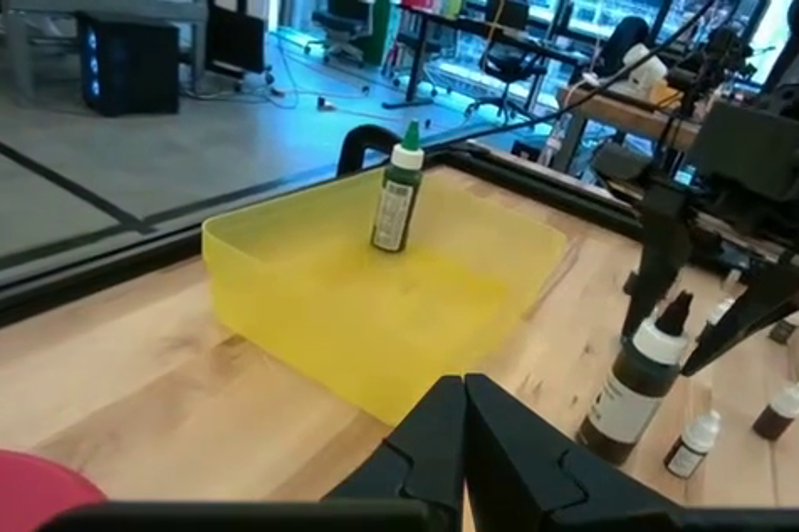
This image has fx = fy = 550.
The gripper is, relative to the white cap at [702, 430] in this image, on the left.
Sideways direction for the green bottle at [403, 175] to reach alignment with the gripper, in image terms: right.
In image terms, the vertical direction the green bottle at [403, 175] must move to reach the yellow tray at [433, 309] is down.
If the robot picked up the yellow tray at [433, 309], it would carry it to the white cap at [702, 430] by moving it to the right in the frame.
